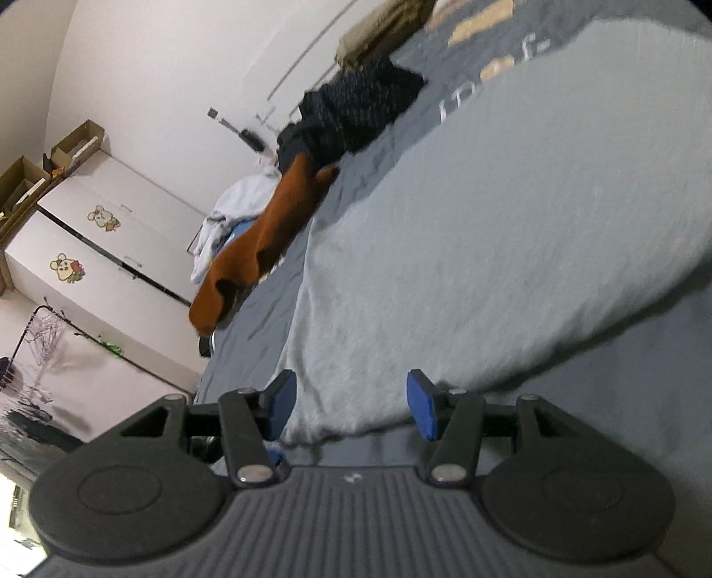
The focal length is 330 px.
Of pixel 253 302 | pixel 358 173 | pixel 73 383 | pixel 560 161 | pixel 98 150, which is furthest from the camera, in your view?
pixel 98 150

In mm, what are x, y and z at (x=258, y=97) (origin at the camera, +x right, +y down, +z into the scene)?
(-537, -1155, 1591)

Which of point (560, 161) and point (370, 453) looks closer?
point (560, 161)

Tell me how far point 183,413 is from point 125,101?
2557mm

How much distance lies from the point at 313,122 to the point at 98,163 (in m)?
2.306

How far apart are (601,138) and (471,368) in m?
0.162

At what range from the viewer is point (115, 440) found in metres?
0.055

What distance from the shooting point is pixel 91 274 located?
1569 mm

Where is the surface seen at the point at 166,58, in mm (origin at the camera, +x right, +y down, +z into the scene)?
(-1137, -1467, 1378)

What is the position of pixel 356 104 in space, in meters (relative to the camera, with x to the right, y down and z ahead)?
(0.007, -0.351, 0.526)

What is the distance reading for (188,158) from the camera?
77.64 inches

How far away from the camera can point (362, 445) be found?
21.0 centimetres

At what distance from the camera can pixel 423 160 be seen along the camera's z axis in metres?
0.317

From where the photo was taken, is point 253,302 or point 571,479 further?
point 253,302

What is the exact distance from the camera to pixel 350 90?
0.519 m

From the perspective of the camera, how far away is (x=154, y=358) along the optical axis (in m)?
1.789

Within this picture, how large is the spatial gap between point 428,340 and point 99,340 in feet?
7.471

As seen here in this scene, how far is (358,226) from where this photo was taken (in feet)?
1.148

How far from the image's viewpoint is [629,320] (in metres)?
0.111

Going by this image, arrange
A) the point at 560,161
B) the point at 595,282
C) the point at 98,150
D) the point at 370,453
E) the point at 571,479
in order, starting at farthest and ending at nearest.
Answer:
the point at 98,150
the point at 370,453
the point at 560,161
the point at 595,282
the point at 571,479

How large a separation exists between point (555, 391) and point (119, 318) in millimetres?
2113

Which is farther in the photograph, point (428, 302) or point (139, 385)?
point (139, 385)

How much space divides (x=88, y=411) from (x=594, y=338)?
2.472 meters
